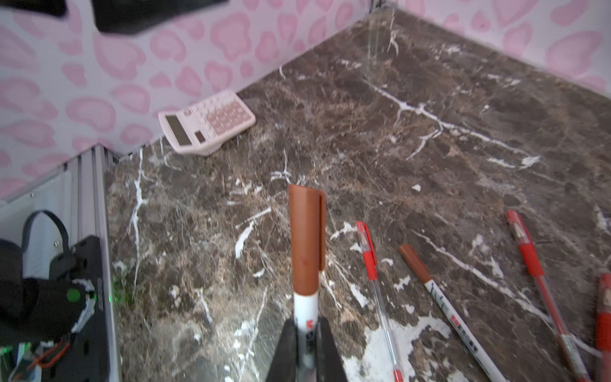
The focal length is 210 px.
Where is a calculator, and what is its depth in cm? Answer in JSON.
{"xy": [206, 122], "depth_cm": 38.9}
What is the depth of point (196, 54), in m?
0.444
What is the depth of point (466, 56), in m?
0.380
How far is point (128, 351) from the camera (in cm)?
25.6
